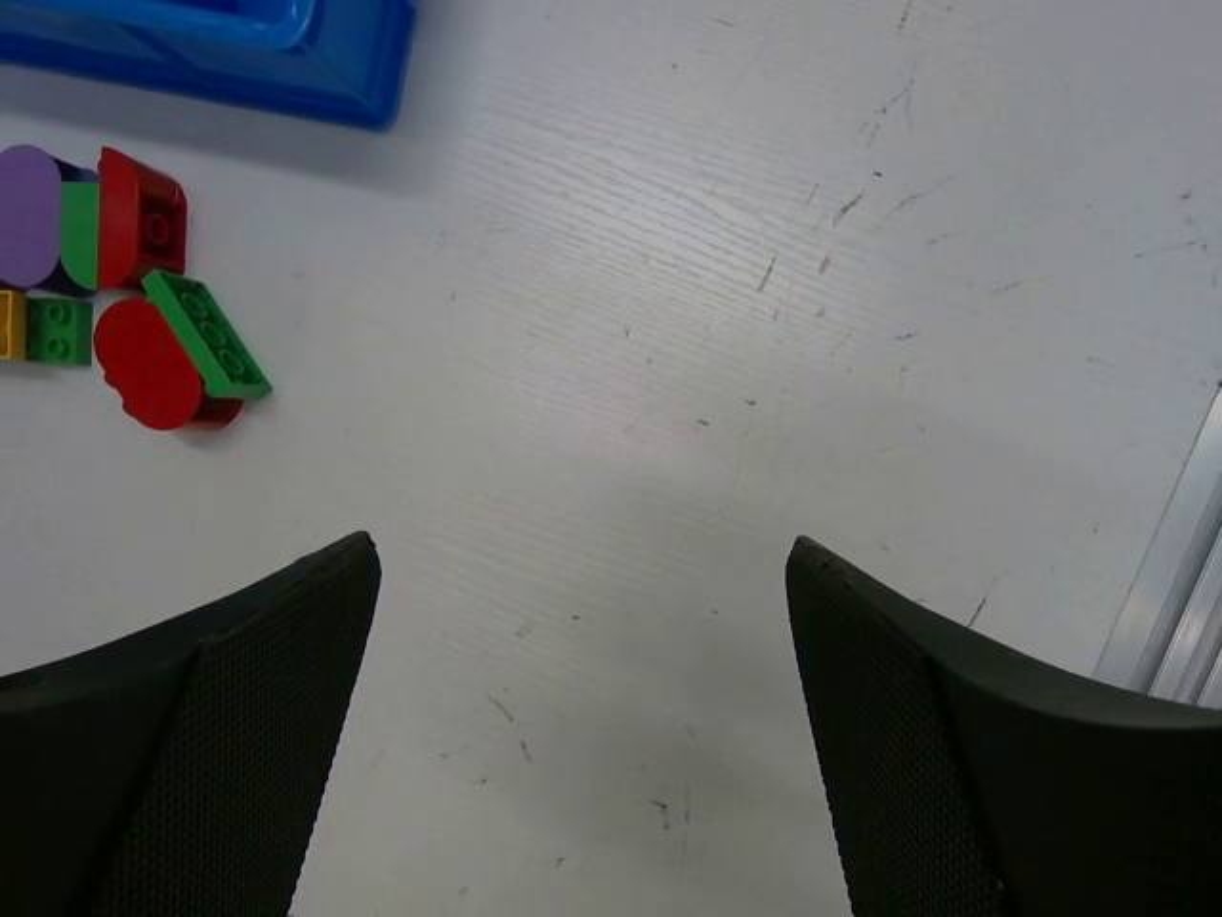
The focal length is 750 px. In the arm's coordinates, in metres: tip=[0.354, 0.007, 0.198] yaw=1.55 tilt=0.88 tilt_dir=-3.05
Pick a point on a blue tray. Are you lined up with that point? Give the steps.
Blue tray: at (312, 58)
Going straight down, the gripper lands at: (653, 501)
Offset right in the picture ≈ -0.122 m
Offset up in the picture ≈ 0.166 m
Picture right, in the arm's axes = (cos(yaw), sin(yaw)) = (cos(1.55), sin(1.55)) = (0.021, 1.000)
Picture up, in the arm's axes = (-sin(yaw), cos(yaw)) = (-1.000, 0.021)
Move = offset right × picture right + offset up × picture up = -0.122 × (0.021, 1.000) + 0.166 × (-1.000, 0.021) = (-0.169, -0.119) m
New position = tip + move = (0.354, 0.007) + (-0.169, -0.119) = (0.185, -0.112) m
Distance to move = √((-0.169)² + (-0.119)²) = 0.207 m
Lined up (within 0.02 m)? 0.207 ≥ 0.02, so no
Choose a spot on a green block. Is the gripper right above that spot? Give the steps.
Green block: at (231, 373)
Going straight down, the gripper lands at: (653, 501)
Offset right in the picture ≈ -0.187 m
Offset up in the picture ≈ 0.055 m
Picture right, in the arm's axes = (cos(yaw), sin(yaw)) = (cos(1.55), sin(1.55)) = (0.021, 1.000)
Picture up, in the arm's axes = (-sin(yaw), cos(yaw)) = (-1.000, 0.021)
Move = offset right × picture right + offset up × picture up = -0.187 × (0.021, 1.000) + 0.055 × (-1.000, 0.021) = (-0.059, -0.186) m
New position = tip + move = (0.354, 0.007) + (-0.059, -0.186) = (0.295, -0.179) m
Distance to move = √((-0.059)² + (-0.186)²) = 0.195 m
Lined up (within 0.02 m)? 0.195 ≥ 0.02, so no
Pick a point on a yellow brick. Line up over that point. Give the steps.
Yellow brick: at (10, 300)
Going straight down, the gripper lands at: (653, 501)
Offset right in the picture ≈ -0.296 m
Offset up in the picture ≈ 0.089 m
Picture right, in the arm's axes = (cos(yaw), sin(yaw)) = (cos(1.55), sin(1.55)) = (0.021, 1.000)
Picture up, in the arm's axes = (-sin(yaw), cos(yaw)) = (-1.000, 0.021)
Move = offset right × picture right + offset up × picture up = -0.296 × (0.021, 1.000) + 0.089 × (-1.000, 0.021) = (-0.095, -0.294) m
New position = tip + move = (0.354, 0.007) + (-0.095, -0.294) = (0.259, -0.287) m
Distance to move = √((-0.095)² + (-0.294)²) = 0.309 m
Already lined up (within 0.02 m)? 0.309 ≥ 0.02, so no
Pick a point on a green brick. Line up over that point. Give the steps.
Green brick: at (83, 195)
Going straight down, the gripper lands at: (653, 501)
Offset right in the picture ≈ -0.254 m
Offset up in the picture ≈ 0.134 m
Picture right, in the arm's axes = (cos(yaw), sin(yaw)) = (cos(1.55), sin(1.55)) = (0.021, 1.000)
Picture up, in the arm's axes = (-sin(yaw), cos(yaw)) = (-1.000, 0.021)
Move = offset right × picture right + offset up × picture up = -0.254 × (0.021, 1.000) + 0.134 × (-1.000, 0.021) = (-0.139, -0.251) m
New position = tip + move = (0.354, 0.007) + (-0.139, -0.251) = (0.215, -0.244) m
Distance to move = √((-0.139)² + (-0.251)²) = 0.287 m
Already lined up (within 0.02 m)? 0.287 ≥ 0.02, so no
